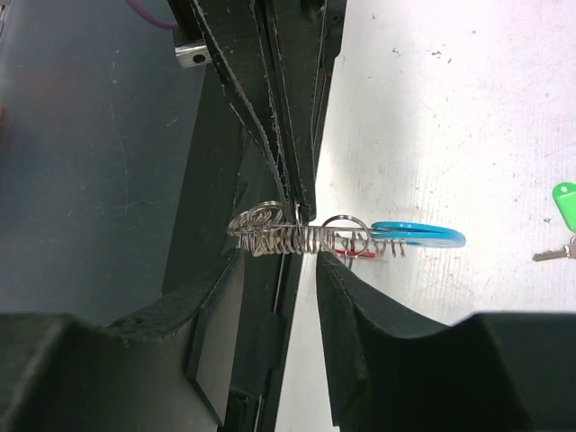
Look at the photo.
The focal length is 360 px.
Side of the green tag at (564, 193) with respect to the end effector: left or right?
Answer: Right
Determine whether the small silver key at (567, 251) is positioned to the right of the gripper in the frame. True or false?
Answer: True
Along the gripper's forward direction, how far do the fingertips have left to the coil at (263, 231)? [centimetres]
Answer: 1.2 centimetres
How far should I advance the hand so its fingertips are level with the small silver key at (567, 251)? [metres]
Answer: 0.095 metres
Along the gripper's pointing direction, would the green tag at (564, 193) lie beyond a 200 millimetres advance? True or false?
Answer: False
